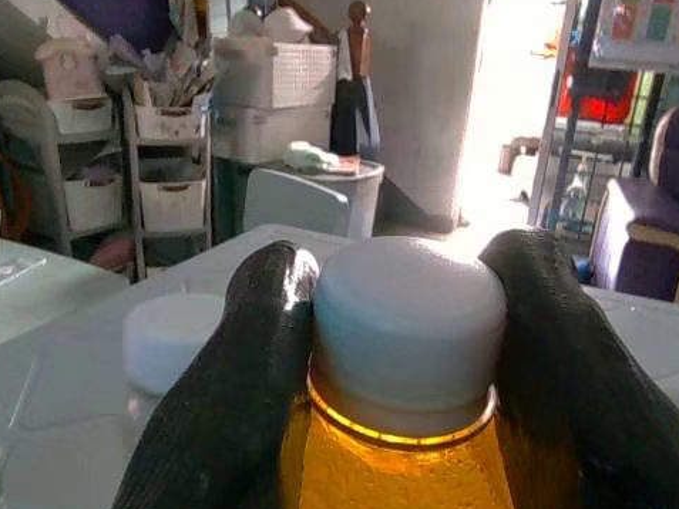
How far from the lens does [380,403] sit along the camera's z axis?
78 mm

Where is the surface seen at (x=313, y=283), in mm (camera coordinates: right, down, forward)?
(-4, 5, 91)

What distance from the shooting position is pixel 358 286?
0.080 metres

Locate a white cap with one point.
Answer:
(407, 319)

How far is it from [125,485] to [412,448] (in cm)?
3.9

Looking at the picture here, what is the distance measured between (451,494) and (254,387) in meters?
0.040

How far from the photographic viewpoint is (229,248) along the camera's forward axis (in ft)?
2.195

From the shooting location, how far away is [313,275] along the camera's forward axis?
9.3cm

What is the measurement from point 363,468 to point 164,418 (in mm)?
34

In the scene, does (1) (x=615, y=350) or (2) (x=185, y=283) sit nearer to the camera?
(1) (x=615, y=350)

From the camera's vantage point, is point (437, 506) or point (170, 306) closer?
point (437, 506)

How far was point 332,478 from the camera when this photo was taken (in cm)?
8.5

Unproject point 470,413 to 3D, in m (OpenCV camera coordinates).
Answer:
(0.018, 0.022, 0.080)

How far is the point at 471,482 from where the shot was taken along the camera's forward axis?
0.274ft

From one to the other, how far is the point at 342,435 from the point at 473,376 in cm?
2.1

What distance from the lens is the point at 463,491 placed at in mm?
84

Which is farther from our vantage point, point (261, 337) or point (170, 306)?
point (170, 306)

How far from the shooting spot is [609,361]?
0.213 feet
